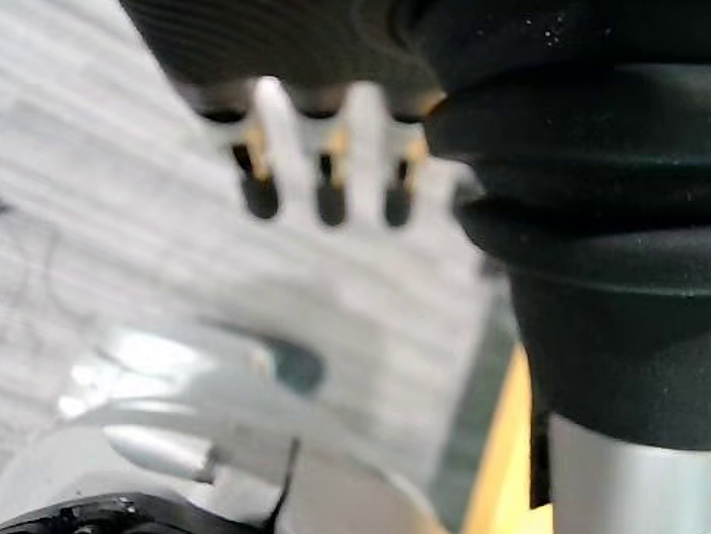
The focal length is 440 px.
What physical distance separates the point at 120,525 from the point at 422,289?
0.53 meters

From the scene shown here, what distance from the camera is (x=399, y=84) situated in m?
0.11

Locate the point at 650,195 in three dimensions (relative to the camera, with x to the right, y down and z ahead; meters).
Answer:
(0.033, -0.008, 0.052)

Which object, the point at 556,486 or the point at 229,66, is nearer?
the point at 556,486

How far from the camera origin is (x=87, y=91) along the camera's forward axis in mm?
505

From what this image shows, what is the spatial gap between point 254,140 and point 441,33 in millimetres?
117

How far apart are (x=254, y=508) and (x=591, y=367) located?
3.88 inches

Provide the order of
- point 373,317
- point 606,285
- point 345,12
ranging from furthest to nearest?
1. point 373,317
2. point 345,12
3. point 606,285

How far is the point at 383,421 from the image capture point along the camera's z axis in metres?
0.55

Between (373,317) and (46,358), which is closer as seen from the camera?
(46,358)

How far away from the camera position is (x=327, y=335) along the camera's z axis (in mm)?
549

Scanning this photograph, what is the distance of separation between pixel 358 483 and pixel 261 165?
0.13 m

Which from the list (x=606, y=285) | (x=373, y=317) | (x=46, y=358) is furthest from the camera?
(x=373, y=317)

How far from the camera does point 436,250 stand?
62.9 centimetres

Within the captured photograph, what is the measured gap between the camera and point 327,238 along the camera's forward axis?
0.57m

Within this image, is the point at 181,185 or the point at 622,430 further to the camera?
the point at 181,185

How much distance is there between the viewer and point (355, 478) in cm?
14.0

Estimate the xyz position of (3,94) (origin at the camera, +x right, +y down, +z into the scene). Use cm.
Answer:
(-36.9, -17.8, 47.5)

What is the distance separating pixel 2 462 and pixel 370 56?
20.57 inches

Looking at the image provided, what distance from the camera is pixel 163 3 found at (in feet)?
0.26

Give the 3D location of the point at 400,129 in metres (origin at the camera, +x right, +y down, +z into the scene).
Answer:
(0.014, -0.041, 0.141)

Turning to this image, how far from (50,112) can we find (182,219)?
0.17 meters

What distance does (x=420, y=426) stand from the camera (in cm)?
57.1
